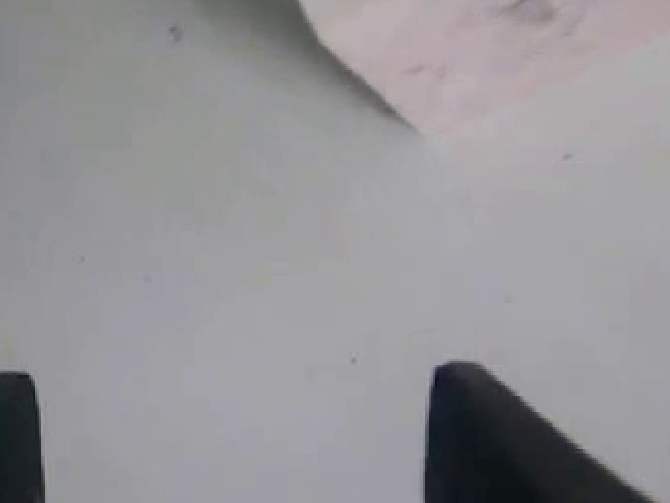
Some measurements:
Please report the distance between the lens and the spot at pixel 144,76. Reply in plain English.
I'd say 0.239 meters.
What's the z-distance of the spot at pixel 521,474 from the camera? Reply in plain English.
0.105 meters from the camera.
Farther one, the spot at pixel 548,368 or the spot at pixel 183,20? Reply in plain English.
The spot at pixel 183,20 lies farther out.
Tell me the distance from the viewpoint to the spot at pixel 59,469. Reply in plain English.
It's about 0.235 meters away.
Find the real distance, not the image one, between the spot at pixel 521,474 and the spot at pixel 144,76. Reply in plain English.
Around 0.165 meters.
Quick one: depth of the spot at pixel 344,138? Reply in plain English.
The depth is 0.221 meters.
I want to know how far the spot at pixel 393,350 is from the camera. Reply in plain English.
It's about 0.213 meters away.
